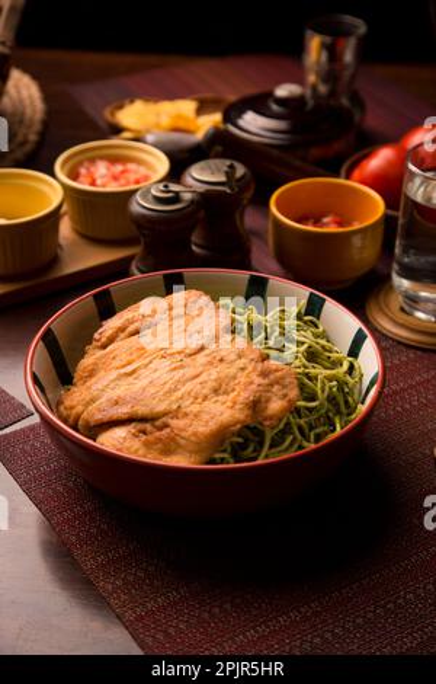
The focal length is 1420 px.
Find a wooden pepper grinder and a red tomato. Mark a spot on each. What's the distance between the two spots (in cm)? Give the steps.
Wooden pepper grinder: pixel (221, 211), depth ≈ 102.1 cm
Red tomato: pixel (382, 172), depth ≈ 110.3 cm
Offset across the image ≈ 13.1 cm
Depth offset = 110.3 - 102.1 = 8.2 cm
Distance = sqrt(offset across the image^2 + depth offset^2) = sqrt(13.1^2 + 8.2^2) = 15.5 cm
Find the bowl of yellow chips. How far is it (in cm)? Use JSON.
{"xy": [164, 115], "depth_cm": 122.9}
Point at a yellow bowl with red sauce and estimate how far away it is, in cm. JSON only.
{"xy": [106, 184], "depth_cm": 108.8}
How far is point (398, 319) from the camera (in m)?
1.01
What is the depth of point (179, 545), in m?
0.83
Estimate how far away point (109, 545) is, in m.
0.83
